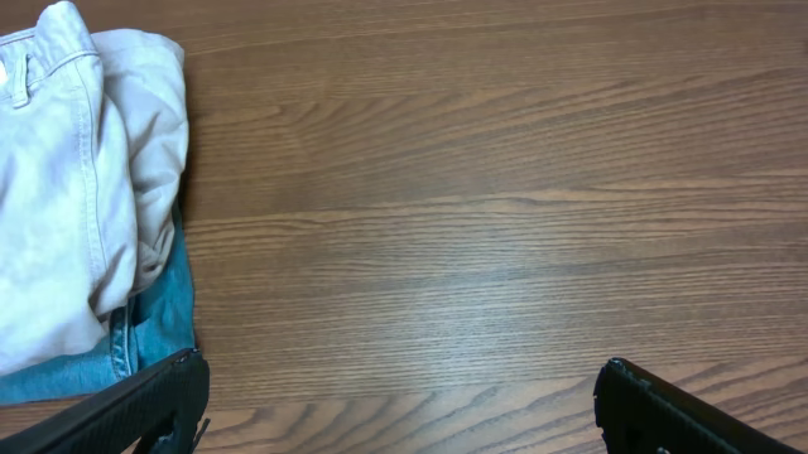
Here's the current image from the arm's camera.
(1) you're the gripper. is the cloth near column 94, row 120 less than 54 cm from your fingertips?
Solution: Yes
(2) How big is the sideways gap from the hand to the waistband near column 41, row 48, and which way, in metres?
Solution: Looks like 0.278 m left.
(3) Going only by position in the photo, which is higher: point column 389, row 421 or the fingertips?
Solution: In the photo, the fingertips appear higher than point column 389, row 421.
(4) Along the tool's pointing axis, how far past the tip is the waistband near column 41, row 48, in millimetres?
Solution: Estimated 268 mm.
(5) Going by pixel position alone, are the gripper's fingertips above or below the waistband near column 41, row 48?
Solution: In the frame, the gripper's fingertips are below the waistband near column 41, row 48.
